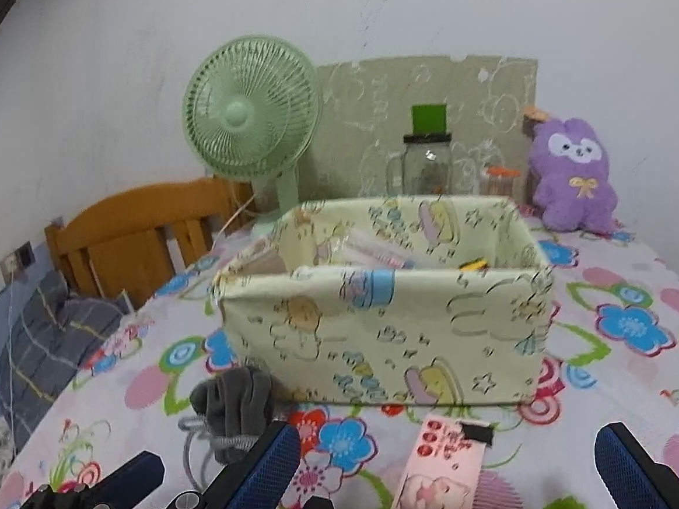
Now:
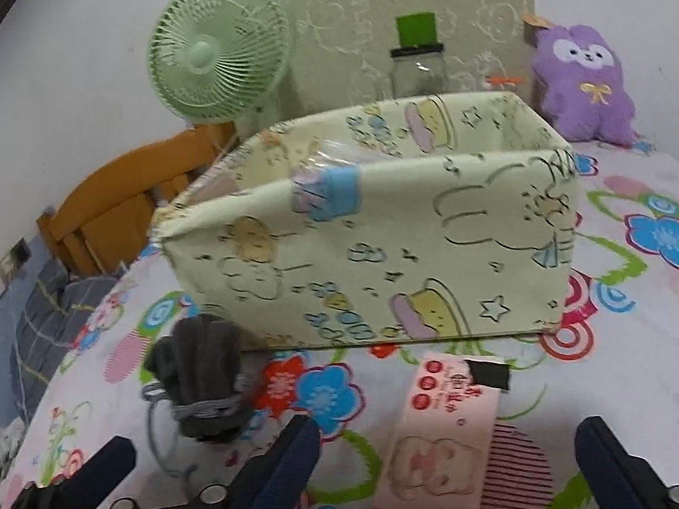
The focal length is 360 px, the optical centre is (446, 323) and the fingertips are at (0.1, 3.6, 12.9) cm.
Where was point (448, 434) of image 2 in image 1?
[445, 474]
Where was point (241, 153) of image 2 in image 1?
[279, 227]
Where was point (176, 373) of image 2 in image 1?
[223, 410]
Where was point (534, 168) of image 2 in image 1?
[520, 284]
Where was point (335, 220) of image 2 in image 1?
[371, 308]
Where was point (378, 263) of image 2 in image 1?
[399, 343]
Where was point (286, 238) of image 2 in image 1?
[330, 316]
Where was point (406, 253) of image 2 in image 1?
[421, 338]
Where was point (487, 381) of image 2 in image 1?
[475, 437]
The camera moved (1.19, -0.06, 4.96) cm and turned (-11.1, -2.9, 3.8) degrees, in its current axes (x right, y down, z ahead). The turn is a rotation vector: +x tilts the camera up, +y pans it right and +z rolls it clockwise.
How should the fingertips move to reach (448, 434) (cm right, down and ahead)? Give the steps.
Match in image 1: (445, 474)
Lens distortion: too large to triangulate
Depth ≈ 13.9 cm
Right of the camera = (x - centre x) * depth / focal length = (448 - 446) * 13.9 / 360 = 0.1 cm
Down from the camera = (y - centre y) * depth / focal length = (434 - 323) * 13.9 / 360 = 4.3 cm
Offset = (right, down, depth) - fingertips = (0.1, 4.3, 13.9) - (0.1, 3.6, 12.9) = (0.0, 0.7, 1.0) cm
Would the fingertips close on that exact spot? maybe
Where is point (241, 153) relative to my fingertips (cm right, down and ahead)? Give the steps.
Match in image 1: (279, 227)
Lens distortion: too large to triangulate
Depth ≈ 19.5 cm
Right of the camera ≈ -13.9 cm
Down from the camera ≈ -11.5 cm
Offset = (right, down, depth) - fingertips = (-13.9, -11.5, 19.5) - (0.1, 3.6, 12.9) = (-14.0, -15.1, 6.6) cm
Would the fingertips close on that exact spot? no
